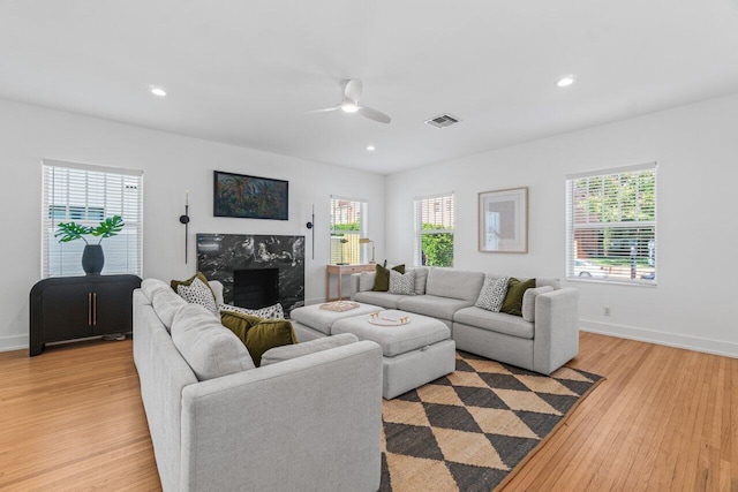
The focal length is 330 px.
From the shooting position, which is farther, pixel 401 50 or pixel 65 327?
pixel 65 327

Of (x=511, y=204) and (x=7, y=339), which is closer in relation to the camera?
(x=7, y=339)

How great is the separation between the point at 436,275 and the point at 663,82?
310 cm

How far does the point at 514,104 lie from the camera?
3.58 metres

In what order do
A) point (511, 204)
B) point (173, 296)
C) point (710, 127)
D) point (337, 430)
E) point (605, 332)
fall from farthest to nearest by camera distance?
1. point (511, 204)
2. point (605, 332)
3. point (710, 127)
4. point (173, 296)
5. point (337, 430)

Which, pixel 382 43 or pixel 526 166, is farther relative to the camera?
pixel 526 166

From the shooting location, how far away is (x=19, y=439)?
6.61 feet

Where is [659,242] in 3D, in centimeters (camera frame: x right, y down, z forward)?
(334, -4, 385)

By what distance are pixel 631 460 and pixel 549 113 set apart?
341 centimetres

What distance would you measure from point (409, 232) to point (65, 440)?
5548 mm

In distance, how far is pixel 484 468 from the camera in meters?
1.77

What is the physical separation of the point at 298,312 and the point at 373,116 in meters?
2.16

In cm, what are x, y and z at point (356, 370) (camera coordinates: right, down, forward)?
(-5, 54, 145)

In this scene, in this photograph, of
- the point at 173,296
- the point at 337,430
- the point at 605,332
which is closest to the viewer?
the point at 337,430

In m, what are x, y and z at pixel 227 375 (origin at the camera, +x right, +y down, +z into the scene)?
(-0.53, 0.48, 1.24)

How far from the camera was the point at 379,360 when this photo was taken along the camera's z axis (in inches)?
61.2

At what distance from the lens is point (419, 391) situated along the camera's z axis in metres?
2.66

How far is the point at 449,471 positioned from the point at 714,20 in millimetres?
3311

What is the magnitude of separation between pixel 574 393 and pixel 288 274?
4.18m

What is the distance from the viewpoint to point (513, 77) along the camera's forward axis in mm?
2988

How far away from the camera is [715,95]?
3410 millimetres

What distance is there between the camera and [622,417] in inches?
89.9

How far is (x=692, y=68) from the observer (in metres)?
2.86
